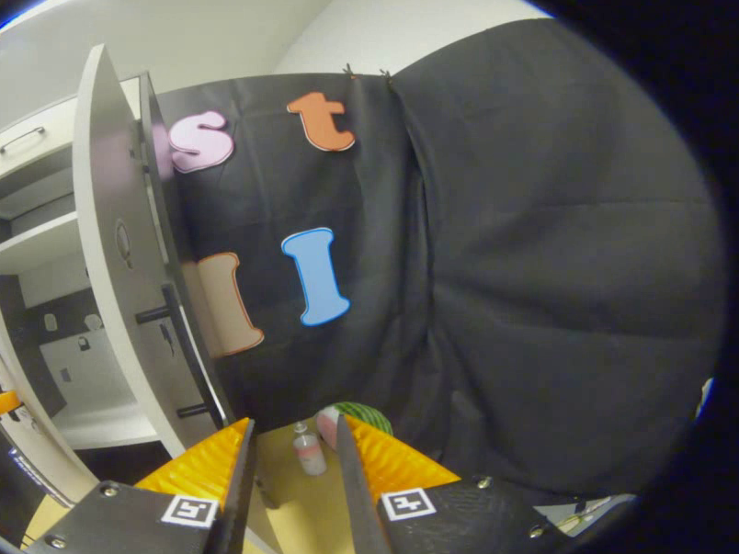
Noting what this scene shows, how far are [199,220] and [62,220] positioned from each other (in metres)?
0.299

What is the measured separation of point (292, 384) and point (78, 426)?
18.54 inches

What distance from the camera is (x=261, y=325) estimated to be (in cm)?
55.8

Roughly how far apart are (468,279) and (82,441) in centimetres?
82.1

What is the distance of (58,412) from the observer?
0.266m

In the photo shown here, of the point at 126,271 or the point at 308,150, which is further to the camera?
the point at 308,150

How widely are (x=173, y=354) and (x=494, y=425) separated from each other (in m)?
0.735

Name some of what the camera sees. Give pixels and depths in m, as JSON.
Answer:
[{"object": "small bottle", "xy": [308, 453], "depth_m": 0.408}]

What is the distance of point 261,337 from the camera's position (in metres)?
0.557

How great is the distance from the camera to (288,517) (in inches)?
12.57

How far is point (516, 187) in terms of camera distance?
1.635 ft

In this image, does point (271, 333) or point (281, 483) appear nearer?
point (281, 483)

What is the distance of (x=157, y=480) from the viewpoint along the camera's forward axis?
57 millimetres

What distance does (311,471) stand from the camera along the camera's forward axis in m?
0.418

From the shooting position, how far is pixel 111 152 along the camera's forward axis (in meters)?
0.131

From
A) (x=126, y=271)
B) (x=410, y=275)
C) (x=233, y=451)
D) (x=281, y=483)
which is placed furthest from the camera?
(x=410, y=275)

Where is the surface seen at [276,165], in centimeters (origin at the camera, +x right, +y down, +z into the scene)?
(-18.7, -28.0, 58.0)

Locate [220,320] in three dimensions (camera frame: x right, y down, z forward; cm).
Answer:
(-28.5, 9.4, 51.0)
